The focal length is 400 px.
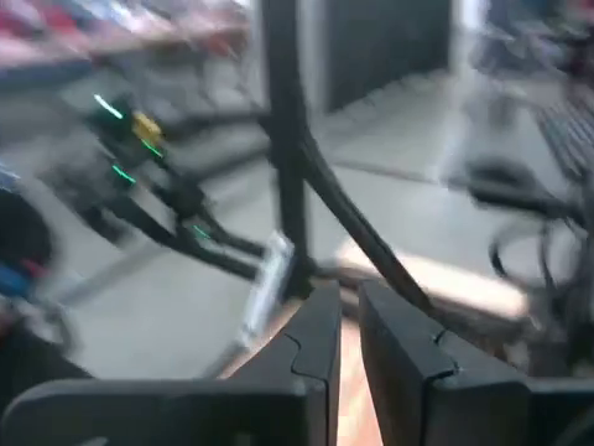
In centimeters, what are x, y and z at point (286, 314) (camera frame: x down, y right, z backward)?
(12.2, -1.4, -53.8)

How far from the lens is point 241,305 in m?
0.57

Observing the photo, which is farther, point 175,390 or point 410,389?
point 410,389

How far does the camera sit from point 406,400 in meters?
0.07

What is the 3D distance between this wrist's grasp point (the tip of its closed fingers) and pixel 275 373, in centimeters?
5.3

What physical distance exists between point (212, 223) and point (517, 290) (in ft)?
1.56

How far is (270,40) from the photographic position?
1.327 ft

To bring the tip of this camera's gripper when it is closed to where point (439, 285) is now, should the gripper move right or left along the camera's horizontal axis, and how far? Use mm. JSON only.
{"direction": "right", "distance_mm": 178}

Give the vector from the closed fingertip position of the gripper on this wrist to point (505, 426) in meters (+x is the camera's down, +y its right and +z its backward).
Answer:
(0.003, 0.009, 0.066)

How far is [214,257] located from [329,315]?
56.2cm

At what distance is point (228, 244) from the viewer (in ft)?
2.11

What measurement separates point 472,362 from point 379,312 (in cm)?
2.6

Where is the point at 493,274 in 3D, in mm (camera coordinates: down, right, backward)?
(73, 280, -562)

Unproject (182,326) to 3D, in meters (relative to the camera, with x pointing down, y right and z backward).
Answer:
(0.139, -0.153, -0.543)

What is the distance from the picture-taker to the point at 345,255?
1.968 ft

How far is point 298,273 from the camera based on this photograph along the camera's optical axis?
575 mm

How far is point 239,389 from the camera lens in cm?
3.4

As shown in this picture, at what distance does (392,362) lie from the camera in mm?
79

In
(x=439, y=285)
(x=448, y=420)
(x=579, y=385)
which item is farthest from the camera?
(x=439, y=285)

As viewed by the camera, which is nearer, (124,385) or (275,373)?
(124,385)

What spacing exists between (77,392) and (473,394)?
0.146 feet

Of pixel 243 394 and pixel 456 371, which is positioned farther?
pixel 456 371

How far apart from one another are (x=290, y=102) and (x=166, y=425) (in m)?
0.44

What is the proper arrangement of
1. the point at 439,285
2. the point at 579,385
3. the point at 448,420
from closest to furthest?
the point at 579,385
the point at 448,420
the point at 439,285

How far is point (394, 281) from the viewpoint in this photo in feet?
1.57

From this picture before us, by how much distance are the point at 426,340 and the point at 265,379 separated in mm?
30
